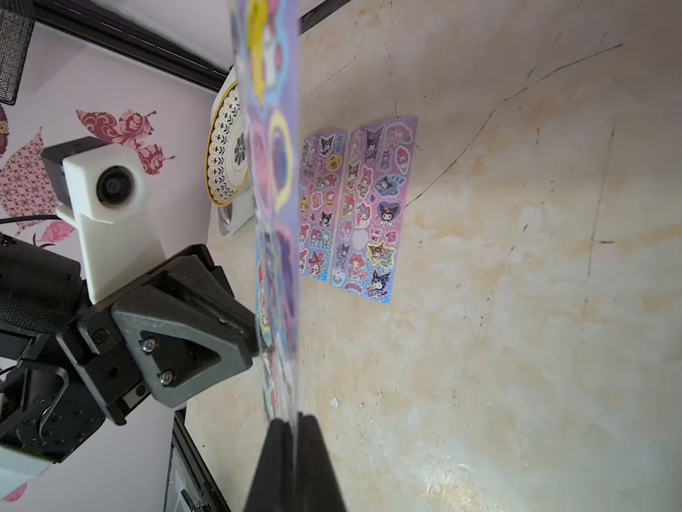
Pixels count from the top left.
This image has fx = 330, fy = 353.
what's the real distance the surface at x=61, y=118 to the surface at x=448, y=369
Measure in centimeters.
71.9

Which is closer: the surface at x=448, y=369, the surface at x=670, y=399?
surface at x=670, y=399

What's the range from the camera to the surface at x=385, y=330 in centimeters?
33.0

